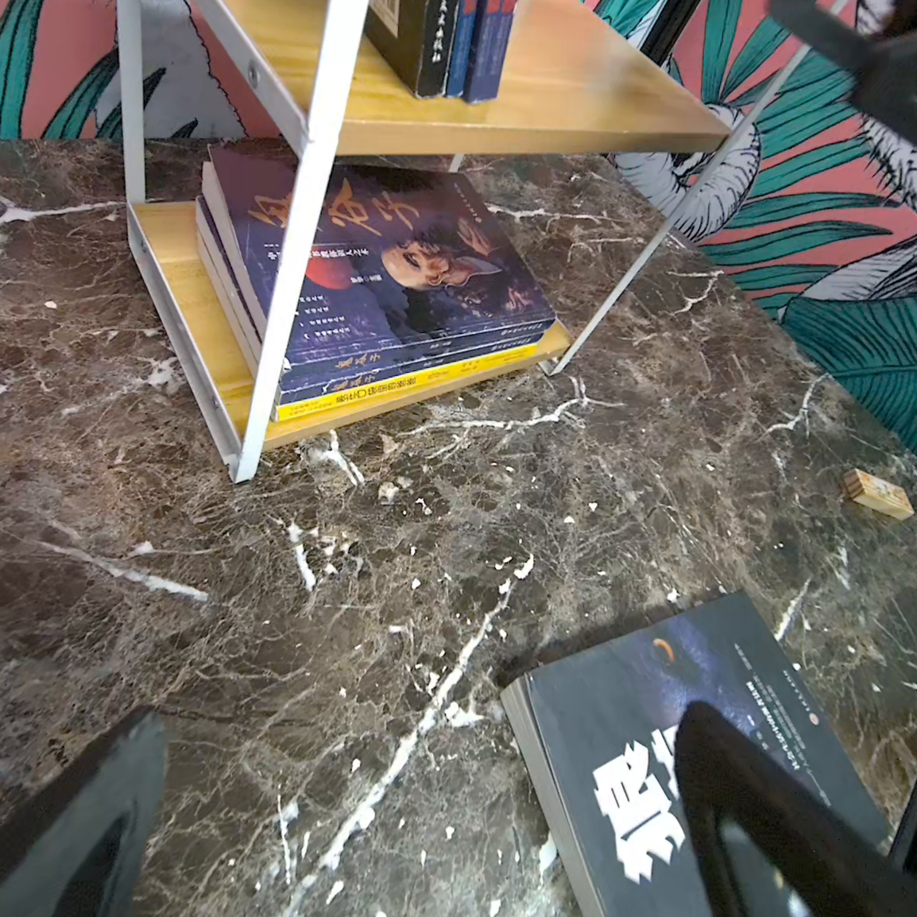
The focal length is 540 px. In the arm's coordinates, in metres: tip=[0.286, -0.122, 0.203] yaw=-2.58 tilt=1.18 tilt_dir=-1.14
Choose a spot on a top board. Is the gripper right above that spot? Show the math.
Top board: at (583, 106)
Where the gripper would land: (276, 835)
Offset right in the image ≈ 0.083 m
Offset up in the image ≈ 0.258 m
Image right, in the arm's axes = (cos(yaw), sin(yaw)) = (cos(-2.58), sin(-2.58)) = (-0.846, -0.533)
Image up, in the arm's axes = (-sin(yaw), cos(yaw)) = (0.533, -0.846)
Move = offset right × image right + offset up × image up = 0.083 × (-0.846, -0.533) + 0.258 × (0.533, -0.846) = (0.067, -0.263) m
Goal = tip + move = (0.286, -0.122) + (0.067, -0.263) = (0.353, -0.385) m
Length of the move = √(0.067² + (-0.263)²) = 0.271 m
Lined up (within 0.02 m)? 0.271 ≥ 0.02, so no
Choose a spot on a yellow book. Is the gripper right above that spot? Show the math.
Yellow book: at (410, 383)
Where the gripper would land: (276, 835)
Offset right in the image ≈ 0.047 m
Offset up in the image ≈ 0.223 m
Image right, in the arm's axes = (cos(yaw), sin(yaw)) = (cos(-2.58), sin(-2.58)) = (-0.846, -0.533)
Image up, in the arm's axes = (-sin(yaw), cos(yaw)) = (0.533, -0.846)
Move = offset right × image right + offset up × image up = 0.047 × (-0.846, -0.533) + 0.223 × (0.533, -0.846) = (0.079, -0.214) m
Goal = tip + move = (0.286, -0.122) + (0.079, -0.214) = (0.365, -0.336) m
Length of the move = √(0.079² + (-0.214)²) = 0.228 m
Lined up (within 0.02 m)? 0.228 ≥ 0.02, so no
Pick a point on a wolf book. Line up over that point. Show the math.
Wolf book: at (591, 705)
Where the gripper would land: (276, 835)
Offset right in the image ≈ 0.161 m
Offset up in the image ≈ 0.055 m
Image right, in the arm's axes = (cos(yaw), sin(yaw)) = (cos(-2.58), sin(-2.58)) = (-0.846, -0.533)
Image up, in the arm's axes = (-sin(yaw), cos(yaw)) = (0.533, -0.846)
Move = offset right × image right + offset up × image up = 0.161 × (-0.846, -0.533) + 0.055 × (0.533, -0.846) = (-0.107, -0.132) m
Goal = tip + move = (0.286, -0.122) + (-0.107, -0.132) = (0.179, -0.254) m
Length of the move = √((-0.107)² + (-0.132)²) = 0.170 m
Lined up before moving (within 0.02 m)? 0.170 ≥ 0.02, so no
